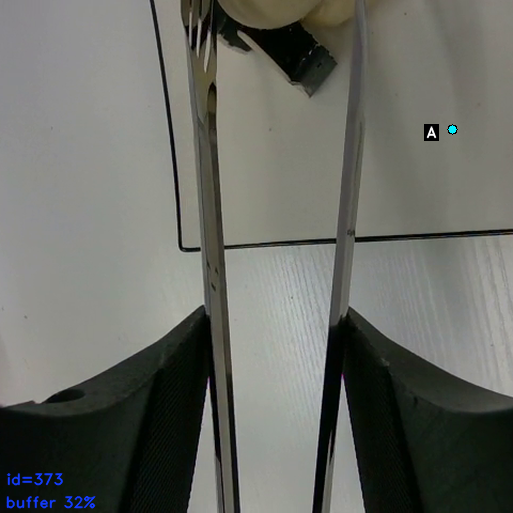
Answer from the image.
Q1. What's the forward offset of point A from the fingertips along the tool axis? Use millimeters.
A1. 103 millimetres.

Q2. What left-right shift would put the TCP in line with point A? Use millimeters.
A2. Right 90 millimetres.

